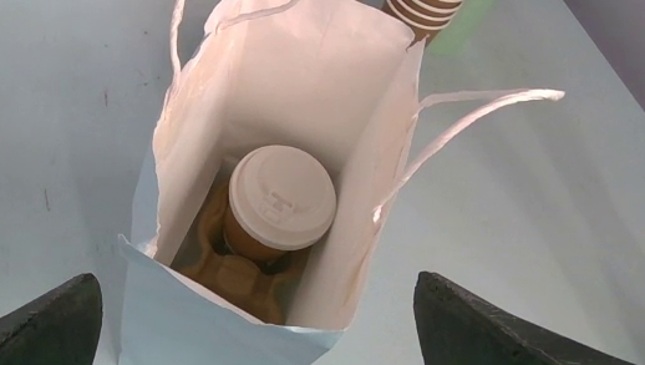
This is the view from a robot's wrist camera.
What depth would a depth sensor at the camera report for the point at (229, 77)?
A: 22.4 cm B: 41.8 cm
B
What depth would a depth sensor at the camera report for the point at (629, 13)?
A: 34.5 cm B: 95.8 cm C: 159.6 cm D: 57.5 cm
B
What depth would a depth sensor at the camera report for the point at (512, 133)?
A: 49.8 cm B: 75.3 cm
B
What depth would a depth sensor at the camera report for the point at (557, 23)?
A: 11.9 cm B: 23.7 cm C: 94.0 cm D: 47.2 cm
C
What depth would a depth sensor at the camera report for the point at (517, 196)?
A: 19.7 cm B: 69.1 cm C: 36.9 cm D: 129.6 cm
B
